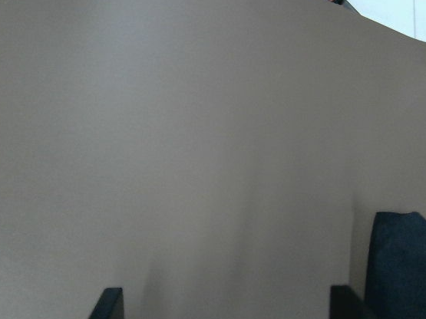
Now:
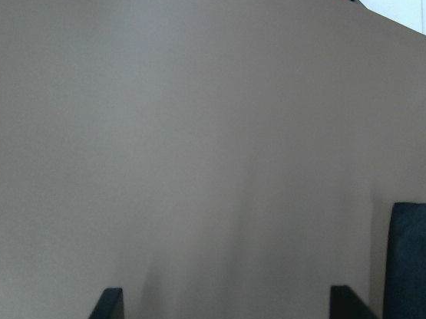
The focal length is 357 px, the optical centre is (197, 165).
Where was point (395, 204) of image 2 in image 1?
[377, 213]
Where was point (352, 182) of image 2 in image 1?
[334, 191]
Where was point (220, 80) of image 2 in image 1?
[199, 87]
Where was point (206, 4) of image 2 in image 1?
[187, 8]
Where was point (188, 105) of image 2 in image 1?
[165, 113]
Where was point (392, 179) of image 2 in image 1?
[376, 188]
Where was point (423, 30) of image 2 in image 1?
[416, 32]
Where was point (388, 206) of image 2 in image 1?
[371, 216]
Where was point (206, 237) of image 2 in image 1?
[178, 249]
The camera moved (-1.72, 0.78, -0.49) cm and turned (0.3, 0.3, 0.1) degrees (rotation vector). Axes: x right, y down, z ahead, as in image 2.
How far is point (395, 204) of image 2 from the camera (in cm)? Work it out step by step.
In image 1: (377, 213)
Lens distortion: small
With the camera's turn undone = (377, 213) rotated by (-0.3, -0.3, -0.1) degrees = (375, 214)
Shift in x = 375 - 395 = -20 px
Pixels from centre = 375 - 197 = 178 px
Depth = (focal length * move right - pixels from centre * move ahead) / shift = (357 * (-1.72) - 178 * (-0.49)) / (-20) = (-614.04 - (-87.22)) / (-20) = -526.82 / (-20) = 26.3 cm
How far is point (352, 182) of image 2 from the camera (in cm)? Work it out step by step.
In image 1: (334, 191)
Lens distortion: small
With the camera's turn undone = (334, 191) rotated by (-0.3, -0.3, -0.1) degrees = (332, 193)
Shift in x = 332 - 352 = -20 px
Pixels from centre = 332 - 197 = 135 px
Depth = (focal length * move right - pixels from centre * move ahead) / shift = (357 * (-1.72) - 135 * (-0.49)) / (-20) = (-614.04 - (-66.15)) / (-20) = -547.89 / (-20) = 27.4 cm
